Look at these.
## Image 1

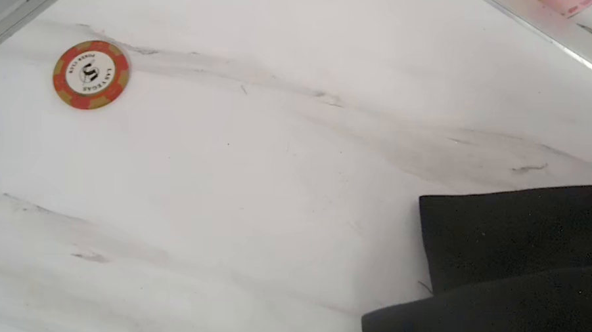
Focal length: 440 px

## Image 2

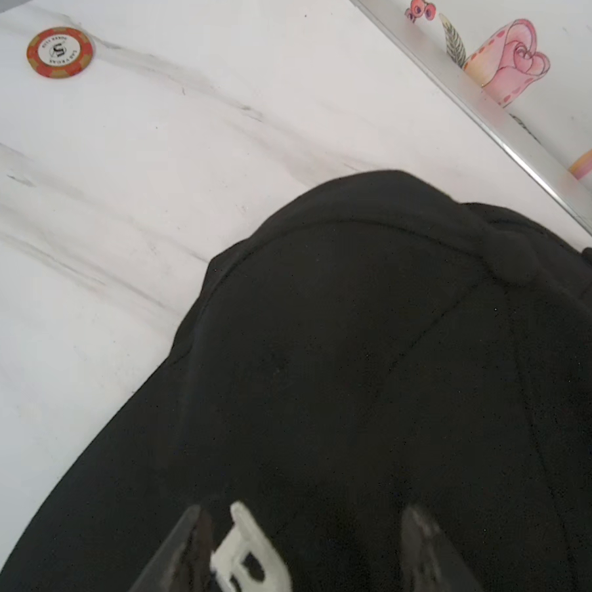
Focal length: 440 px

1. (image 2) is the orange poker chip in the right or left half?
Left
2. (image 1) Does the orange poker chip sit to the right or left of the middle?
Left
